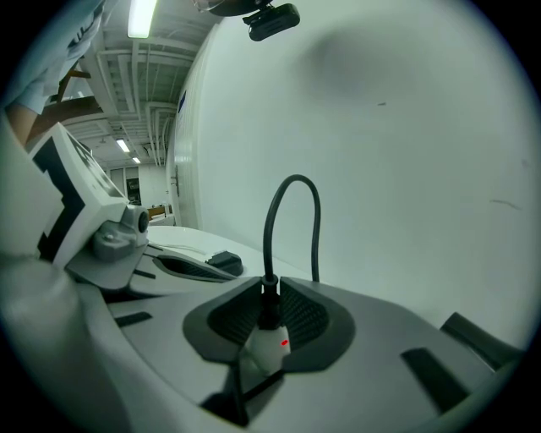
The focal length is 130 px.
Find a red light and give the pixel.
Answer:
[285, 342]

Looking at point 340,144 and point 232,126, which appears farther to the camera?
point 232,126

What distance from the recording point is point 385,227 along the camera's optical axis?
0.351ft

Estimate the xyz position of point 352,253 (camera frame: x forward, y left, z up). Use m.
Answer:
(0.138, -0.100, -0.048)

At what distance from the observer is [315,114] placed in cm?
15.0

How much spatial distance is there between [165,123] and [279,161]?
2.871m

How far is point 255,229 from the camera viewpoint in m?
0.307

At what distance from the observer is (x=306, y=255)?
201mm

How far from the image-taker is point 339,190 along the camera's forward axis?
14.5 cm

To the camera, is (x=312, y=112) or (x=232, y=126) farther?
(x=232, y=126)

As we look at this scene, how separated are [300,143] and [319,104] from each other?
64 millimetres

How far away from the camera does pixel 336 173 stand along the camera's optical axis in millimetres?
144

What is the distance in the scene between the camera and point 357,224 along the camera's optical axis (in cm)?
13.2

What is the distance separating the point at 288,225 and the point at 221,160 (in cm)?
37.3

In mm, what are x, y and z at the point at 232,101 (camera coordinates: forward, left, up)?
(345, 133, 386)

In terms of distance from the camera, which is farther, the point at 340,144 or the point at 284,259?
the point at 284,259

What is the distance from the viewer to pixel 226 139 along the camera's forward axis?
1.287 feet

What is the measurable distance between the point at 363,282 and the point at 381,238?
60 millimetres
